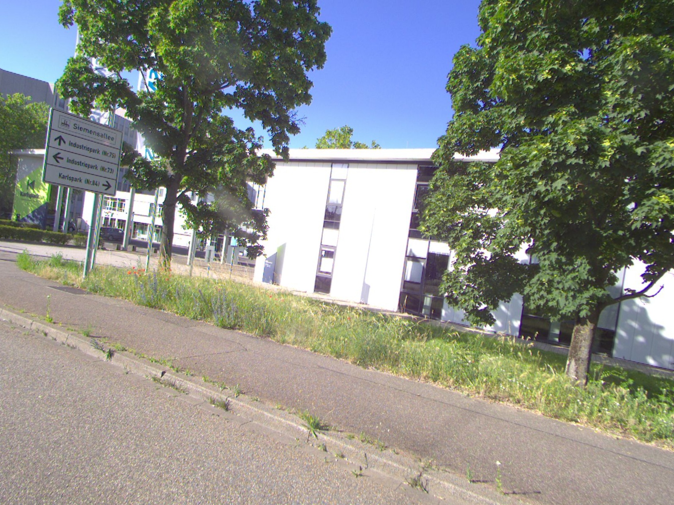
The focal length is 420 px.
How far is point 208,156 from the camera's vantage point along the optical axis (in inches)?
525

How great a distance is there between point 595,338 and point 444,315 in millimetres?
12968

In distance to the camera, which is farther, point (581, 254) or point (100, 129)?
point (100, 129)

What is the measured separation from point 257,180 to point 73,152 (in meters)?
5.49

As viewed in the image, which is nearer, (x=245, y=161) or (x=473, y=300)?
(x=473, y=300)

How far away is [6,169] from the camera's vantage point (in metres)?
50.1

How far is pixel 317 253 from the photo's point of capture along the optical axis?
81.9ft

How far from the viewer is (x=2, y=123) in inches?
2001

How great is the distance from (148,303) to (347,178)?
17.0 meters

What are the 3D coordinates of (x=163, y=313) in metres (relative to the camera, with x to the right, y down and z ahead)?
(-3.59, 1.21, 8.46)

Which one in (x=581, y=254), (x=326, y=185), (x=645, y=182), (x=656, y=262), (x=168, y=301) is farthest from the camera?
(x=326, y=185)

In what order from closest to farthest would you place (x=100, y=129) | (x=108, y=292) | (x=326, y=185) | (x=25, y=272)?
(x=108, y=292)
(x=100, y=129)
(x=25, y=272)
(x=326, y=185)

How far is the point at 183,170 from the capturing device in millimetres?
13467

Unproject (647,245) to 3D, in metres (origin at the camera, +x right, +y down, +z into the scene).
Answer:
(4.27, -0.09, 5.84)

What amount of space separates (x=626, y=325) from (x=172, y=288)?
1762cm

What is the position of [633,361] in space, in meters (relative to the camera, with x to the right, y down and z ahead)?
(12.00, 4.24, 17.03)

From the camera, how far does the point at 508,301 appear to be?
9.63m

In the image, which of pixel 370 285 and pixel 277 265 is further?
pixel 277 265

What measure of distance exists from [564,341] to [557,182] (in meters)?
15.5

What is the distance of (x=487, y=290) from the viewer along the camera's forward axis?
359 inches

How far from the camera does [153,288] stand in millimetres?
9073

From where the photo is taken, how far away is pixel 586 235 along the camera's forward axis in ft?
19.9

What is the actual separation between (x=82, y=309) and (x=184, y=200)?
791 cm
